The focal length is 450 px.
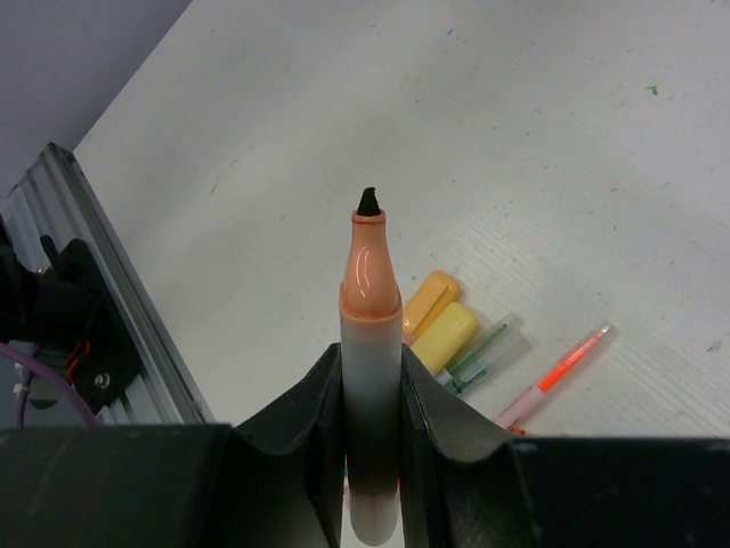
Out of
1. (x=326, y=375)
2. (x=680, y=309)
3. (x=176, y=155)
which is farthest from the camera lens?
(x=176, y=155)

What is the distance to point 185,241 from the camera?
0.424m

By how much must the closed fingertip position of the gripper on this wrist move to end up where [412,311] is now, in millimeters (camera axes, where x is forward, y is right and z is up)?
(133, 25, -1)

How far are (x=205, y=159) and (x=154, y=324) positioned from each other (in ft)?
0.553

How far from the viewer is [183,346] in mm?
386

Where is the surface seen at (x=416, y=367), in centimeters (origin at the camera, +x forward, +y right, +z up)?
(11.4, 1.1, -2.2)

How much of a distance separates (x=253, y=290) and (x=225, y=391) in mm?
82

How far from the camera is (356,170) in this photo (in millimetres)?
356

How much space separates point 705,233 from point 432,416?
0.234 m

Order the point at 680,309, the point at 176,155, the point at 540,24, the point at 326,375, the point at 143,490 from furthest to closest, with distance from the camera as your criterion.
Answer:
the point at 176,155 > the point at 540,24 > the point at 680,309 > the point at 326,375 > the point at 143,490

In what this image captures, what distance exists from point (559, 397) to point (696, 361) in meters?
0.069

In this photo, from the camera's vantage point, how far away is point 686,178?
25.1cm

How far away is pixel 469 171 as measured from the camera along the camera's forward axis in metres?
0.312

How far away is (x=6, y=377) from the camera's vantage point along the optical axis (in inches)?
19.09

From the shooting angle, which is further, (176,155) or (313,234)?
(176,155)

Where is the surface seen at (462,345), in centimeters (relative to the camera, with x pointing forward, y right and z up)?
(26.8, 5.3, -3.8)

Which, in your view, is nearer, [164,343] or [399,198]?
[399,198]

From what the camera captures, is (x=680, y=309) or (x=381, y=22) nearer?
(x=680, y=309)

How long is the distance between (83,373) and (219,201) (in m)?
0.205

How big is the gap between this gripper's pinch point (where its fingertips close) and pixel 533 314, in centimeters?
15.2

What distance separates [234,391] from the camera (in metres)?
0.348

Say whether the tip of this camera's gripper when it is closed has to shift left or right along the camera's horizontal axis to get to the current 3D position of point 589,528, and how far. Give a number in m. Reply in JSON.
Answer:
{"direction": "right", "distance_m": 0.016}

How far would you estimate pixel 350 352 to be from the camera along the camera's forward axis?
98mm

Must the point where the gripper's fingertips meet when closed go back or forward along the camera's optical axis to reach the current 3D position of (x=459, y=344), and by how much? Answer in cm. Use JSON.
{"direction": "forward", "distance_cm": 11.6}

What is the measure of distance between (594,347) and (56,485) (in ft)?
0.853

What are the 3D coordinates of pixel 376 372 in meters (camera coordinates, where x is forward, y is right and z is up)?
(0.099, 0.001, -0.020)

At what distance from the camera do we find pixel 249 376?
34.6cm
